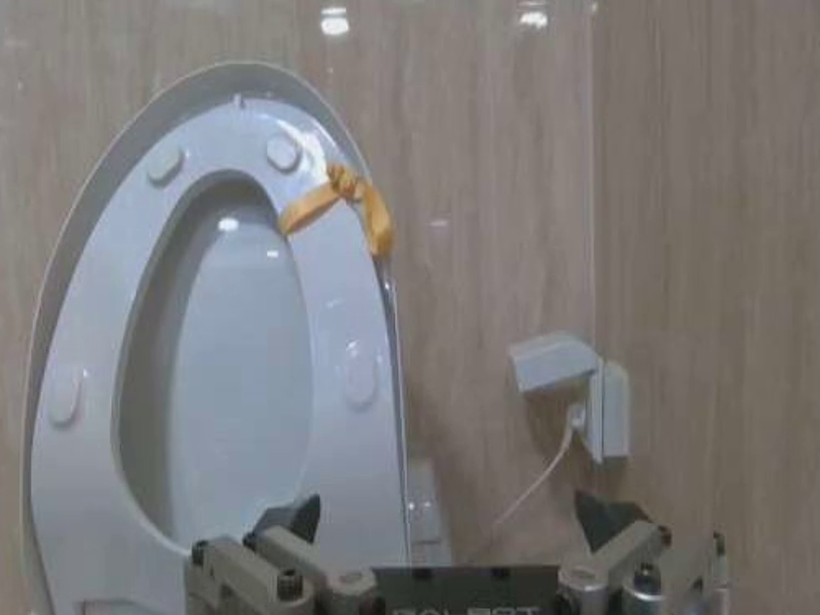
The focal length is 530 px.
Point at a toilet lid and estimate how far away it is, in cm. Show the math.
Location: (215, 364)
Edges: (31, 356), (396, 340)
Size in the image = √((396 - 31)² + (356 - 340)²) = 365 px
Real size ≈ 35.6 cm
Distance from the camera = focal length × real size / size in the image = 530 × 35.6 / 365 = 51.7 cm
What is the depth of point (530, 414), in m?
0.813
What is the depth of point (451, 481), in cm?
82.0
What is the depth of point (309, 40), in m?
0.789
